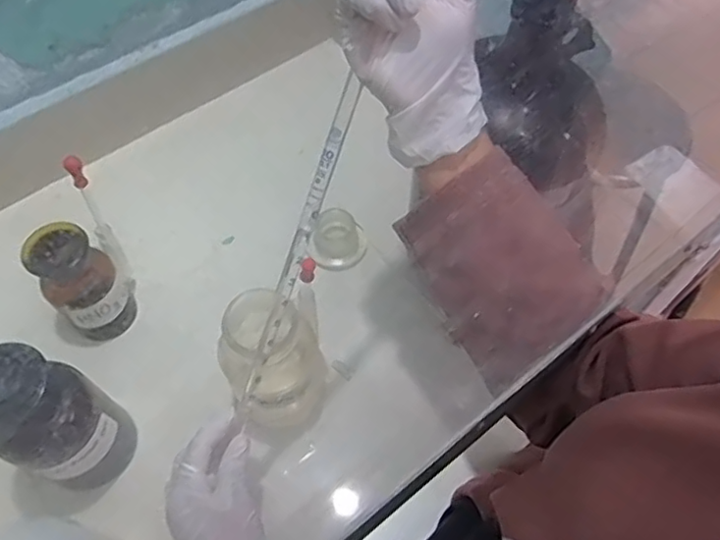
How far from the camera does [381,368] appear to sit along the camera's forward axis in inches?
24.66

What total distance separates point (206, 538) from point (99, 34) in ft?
1.813

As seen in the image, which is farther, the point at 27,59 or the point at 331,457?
the point at 27,59

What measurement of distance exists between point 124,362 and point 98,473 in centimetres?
12.8

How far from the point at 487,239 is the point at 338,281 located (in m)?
0.307

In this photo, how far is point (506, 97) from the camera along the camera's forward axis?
454 mm

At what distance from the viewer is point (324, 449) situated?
1.931 ft

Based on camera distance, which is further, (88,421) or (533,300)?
(88,421)

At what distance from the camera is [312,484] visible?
1.860 feet

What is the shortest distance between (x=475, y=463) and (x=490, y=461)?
1.4 cm

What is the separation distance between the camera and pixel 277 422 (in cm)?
59.1

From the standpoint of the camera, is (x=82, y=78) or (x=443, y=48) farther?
(x=82, y=78)

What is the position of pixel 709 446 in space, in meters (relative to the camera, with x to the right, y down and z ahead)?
(0.147, 0.074, 0.249)

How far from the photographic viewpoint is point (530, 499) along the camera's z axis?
0.343 m

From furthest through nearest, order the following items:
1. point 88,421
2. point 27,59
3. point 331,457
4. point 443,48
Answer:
point 27,59, point 331,457, point 88,421, point 443,48

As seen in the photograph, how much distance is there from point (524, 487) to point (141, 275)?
0.491 m

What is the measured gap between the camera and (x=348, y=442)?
0.596m

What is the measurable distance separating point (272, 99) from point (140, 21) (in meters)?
0.169

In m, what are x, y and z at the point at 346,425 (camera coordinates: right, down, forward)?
(-0.013, 0.155, 0.602)

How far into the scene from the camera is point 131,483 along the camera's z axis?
57.2 centimetres

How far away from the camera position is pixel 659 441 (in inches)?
10.72

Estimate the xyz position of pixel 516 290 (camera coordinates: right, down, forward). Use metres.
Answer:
(0.102, 0.013, 0.391)

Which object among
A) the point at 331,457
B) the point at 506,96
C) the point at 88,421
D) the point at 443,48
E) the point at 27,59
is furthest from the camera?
the point at 27,59
